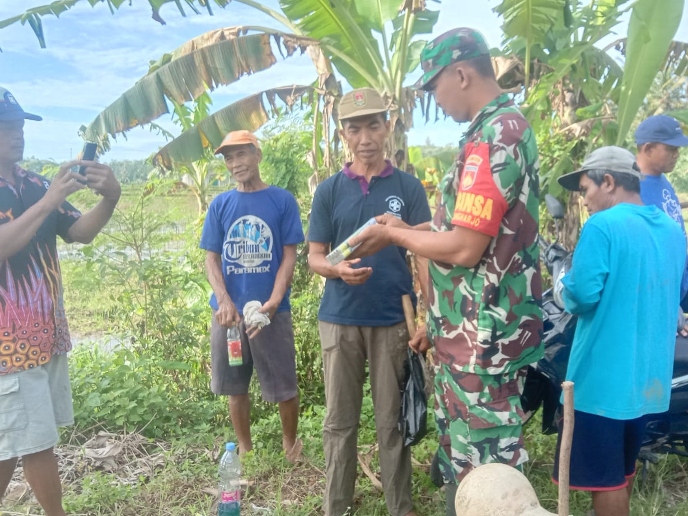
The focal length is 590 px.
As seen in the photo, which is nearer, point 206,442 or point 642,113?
point 206,442

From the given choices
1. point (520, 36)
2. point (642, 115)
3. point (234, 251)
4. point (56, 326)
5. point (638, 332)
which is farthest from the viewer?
point (642, 115)

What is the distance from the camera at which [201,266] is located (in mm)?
4782

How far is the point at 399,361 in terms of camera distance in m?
2.78

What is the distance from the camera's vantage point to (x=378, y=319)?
275cm

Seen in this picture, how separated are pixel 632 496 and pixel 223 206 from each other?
276cm

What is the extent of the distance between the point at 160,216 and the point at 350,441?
8.44 ft

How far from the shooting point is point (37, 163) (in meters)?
4.24

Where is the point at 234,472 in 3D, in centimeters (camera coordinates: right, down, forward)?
(-56, 110, 306)

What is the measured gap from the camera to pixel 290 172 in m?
4.77

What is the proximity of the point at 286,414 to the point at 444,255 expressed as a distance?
1.94 meters

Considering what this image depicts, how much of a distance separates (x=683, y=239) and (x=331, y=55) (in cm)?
293

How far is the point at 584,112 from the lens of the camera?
4783mm

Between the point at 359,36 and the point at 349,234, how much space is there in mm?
1965

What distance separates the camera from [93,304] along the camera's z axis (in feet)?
18.1

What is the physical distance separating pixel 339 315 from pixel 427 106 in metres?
2.69

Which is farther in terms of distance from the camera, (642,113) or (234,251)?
(642,113)

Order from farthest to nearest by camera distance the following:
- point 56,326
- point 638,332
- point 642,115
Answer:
point 642,115 > point 56,326 > point 638,332

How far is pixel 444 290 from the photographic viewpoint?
7.14ft

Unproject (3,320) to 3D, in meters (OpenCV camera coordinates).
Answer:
(-1.43, 0.27, 2.58)

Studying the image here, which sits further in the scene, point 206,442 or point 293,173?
point 293,173

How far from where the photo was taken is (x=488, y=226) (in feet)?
6.40

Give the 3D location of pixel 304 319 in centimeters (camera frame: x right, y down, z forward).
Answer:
(-29, 47, 448)
